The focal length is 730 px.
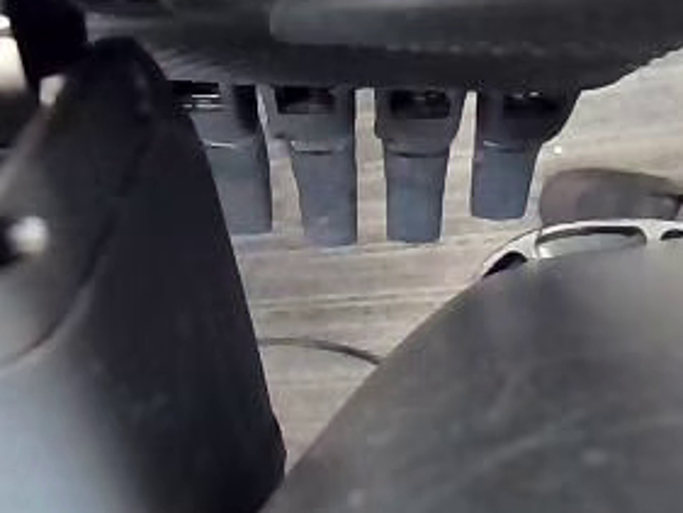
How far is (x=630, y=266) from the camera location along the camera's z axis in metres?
0.086

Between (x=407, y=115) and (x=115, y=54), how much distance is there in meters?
0.074

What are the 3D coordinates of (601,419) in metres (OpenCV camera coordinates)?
(0.023, 0.014, 0.065)

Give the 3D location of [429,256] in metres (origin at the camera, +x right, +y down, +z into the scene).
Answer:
(0.075, -0.001, 0.619)

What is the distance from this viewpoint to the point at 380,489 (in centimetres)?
6.7

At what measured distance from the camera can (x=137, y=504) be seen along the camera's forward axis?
6.7cm

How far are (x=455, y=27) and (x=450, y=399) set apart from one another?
3.7 cm

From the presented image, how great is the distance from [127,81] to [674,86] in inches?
21.74

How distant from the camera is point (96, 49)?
2.73 inches

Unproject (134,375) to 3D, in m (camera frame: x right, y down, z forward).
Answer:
(-0.017, 0.010, 0.066)

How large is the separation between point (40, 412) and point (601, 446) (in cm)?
4.5

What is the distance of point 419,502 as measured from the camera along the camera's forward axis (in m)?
0.064

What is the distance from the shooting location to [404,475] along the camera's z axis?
67 mm

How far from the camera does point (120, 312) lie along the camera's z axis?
0.064 m

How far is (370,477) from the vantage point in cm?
7.0

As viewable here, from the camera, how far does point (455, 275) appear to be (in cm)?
61.3
